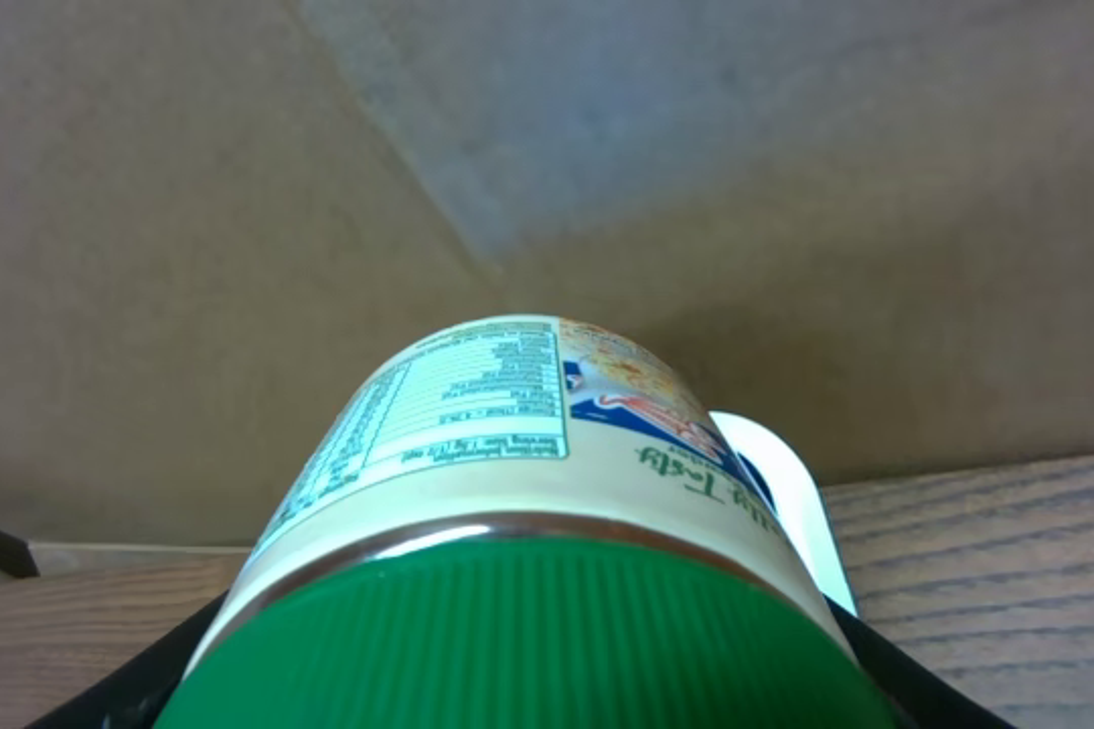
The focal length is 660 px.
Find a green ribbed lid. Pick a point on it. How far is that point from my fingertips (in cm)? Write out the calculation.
Where the fingertips would meet: pixel (535, 602), depth: about 9.5 cm
Green ribbed lid: pixel (572, 634), depth: about 4.8 cm
Forward = object depth - fingertip depth = 4.8 - 9.5 = -4.7 cm
Right of the fingertips: about 0.3 cm
Down from the fingertips: about -1.5 cm
Total distance = sqrt(forward^2 + right^2 + down^2) = sqrt((-4.7)^2 + 0.3^2 + (-1.5)^2) = 4.9 cm
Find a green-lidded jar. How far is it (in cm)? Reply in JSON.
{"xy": [523, 570], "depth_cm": 5.2}
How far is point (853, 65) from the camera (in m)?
0.125
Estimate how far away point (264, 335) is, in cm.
22.3
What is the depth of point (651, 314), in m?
0.181
